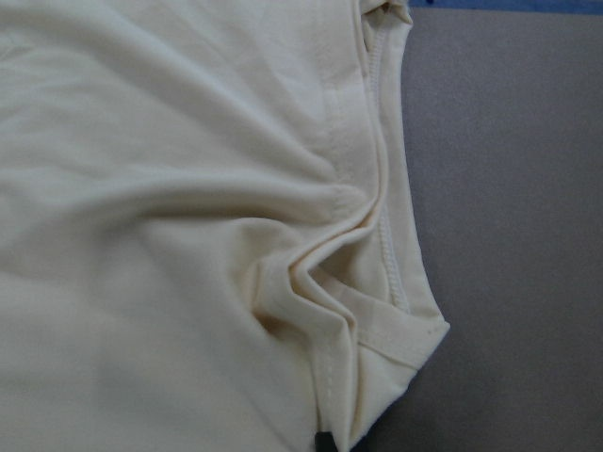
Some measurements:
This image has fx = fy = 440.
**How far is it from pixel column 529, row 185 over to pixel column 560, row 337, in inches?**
Roughly 3 in

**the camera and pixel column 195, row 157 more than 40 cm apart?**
No

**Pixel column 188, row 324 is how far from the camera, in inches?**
Roughly 7 in

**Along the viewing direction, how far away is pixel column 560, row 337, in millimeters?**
Roughly 175 mm

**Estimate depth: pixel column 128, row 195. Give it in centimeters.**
Roughly 19 cm

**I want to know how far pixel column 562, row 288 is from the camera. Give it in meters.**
Roughly 0.18 m

